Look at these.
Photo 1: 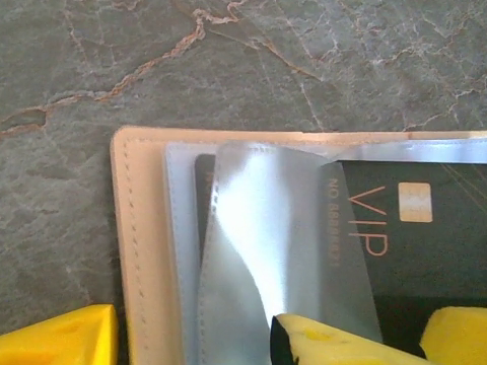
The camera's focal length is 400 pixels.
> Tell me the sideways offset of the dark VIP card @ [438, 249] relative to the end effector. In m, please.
right: 0.065
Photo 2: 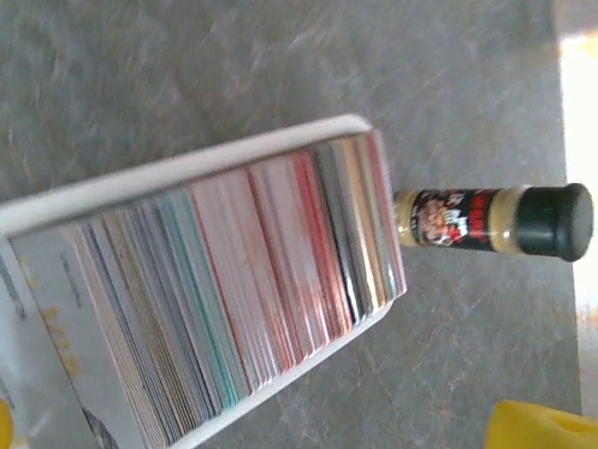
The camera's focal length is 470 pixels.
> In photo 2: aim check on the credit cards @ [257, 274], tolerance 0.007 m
no
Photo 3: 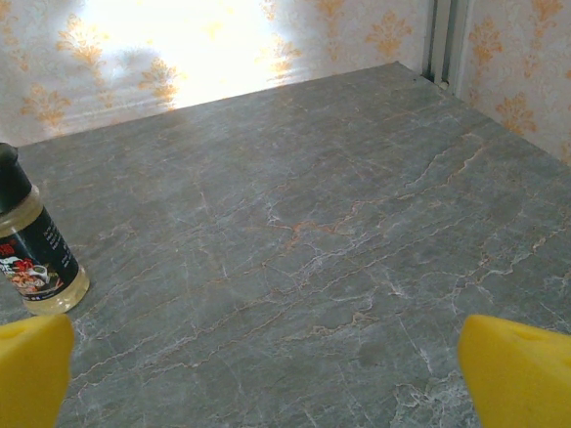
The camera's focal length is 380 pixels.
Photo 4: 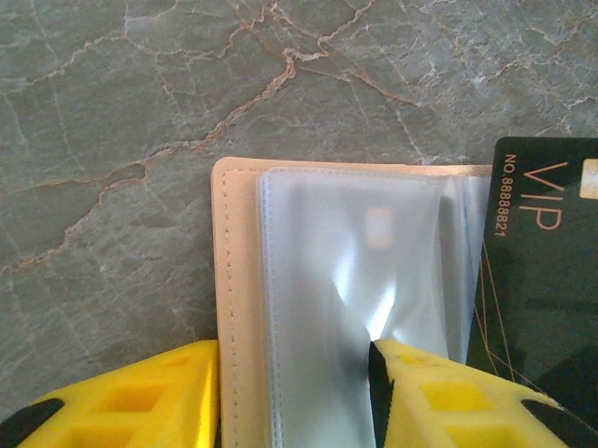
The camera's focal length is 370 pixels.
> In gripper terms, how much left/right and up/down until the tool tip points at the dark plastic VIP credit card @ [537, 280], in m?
right: 0.065; up: 0.015
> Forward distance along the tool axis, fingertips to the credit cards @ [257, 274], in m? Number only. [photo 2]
0.090
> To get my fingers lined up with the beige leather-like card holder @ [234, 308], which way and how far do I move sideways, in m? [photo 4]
left: 0.016
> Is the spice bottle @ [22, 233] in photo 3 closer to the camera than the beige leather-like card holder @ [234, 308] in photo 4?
no
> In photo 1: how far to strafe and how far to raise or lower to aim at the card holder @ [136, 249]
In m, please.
left: 0.014; up: 0.019
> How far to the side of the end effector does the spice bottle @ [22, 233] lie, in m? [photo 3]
left: 0.133
